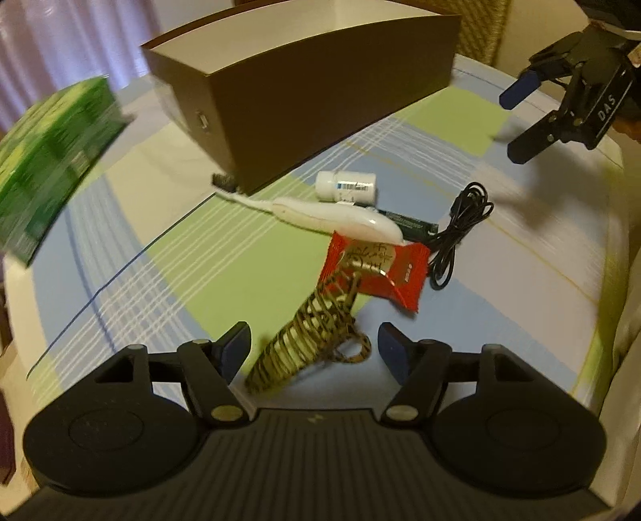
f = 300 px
Q1. Which is closer to where the photo was taken from, the point at (151, 45) or the point at (291, 78)?
A1. point at (291, 78)

Q2. Depth comparison between the point at (416, 55) and the point at (337, 224): which is farther?
A2. point at (416, 55)

Q3. How far away from the viewer does the point at (184, 194) sit? I need it in cm. Leave out the unit.
A3. 27

Q4. Can you tell how far the point at (136, 317) is from the camera? I need it in cm. Leave out the unit.
A4. 20

Q5. Distance of the point at (337, 224) relative to the point at (165, 218)? I need it in cm. Leave out the unit.
A5. 16

